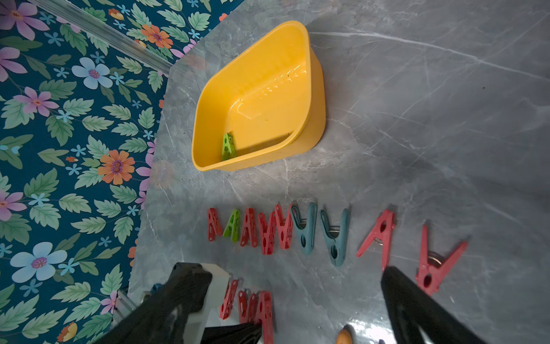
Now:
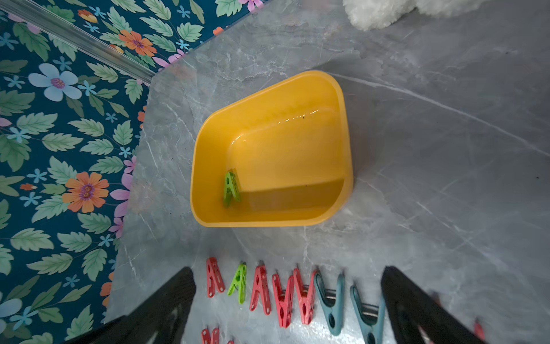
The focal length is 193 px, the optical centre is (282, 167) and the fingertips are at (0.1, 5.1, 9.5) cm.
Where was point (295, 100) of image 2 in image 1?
[278, 57]
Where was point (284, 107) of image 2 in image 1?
[270, 66]
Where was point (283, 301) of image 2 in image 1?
[265, 232]
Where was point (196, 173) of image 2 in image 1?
[197, 132]
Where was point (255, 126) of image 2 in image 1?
[248, 90]
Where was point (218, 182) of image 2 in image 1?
[217, 142]
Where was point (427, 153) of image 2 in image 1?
[389, 85]
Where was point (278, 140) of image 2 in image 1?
[267, 99]
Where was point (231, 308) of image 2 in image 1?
[227, 249]
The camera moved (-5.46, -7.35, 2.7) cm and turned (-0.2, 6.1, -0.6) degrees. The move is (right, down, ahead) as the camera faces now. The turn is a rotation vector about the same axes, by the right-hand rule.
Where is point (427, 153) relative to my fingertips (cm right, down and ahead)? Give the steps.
Match in image 1: (389, 85)
Lens distortion: small, but non-square pixels can throw off triangulation
Estimated depth ≈ 20.6 cm
Right of the camera = (x − centre x) × depth ÷ focal length = (427 − 282) × 20.6 ÷ 193 = 15.5 cm
Down from the camera = (y − centre y) × depth ÷ focal length = (153 − 167) × 20.6 ÷ 193 = -1.5 cm
Offset = (right, down, depth) − fingertips = (15.5, -1.5, 20.6) − (0.1, 5.1, 9.5) = (15.4, -6.6, 11.1) cm
Between the fingers? no
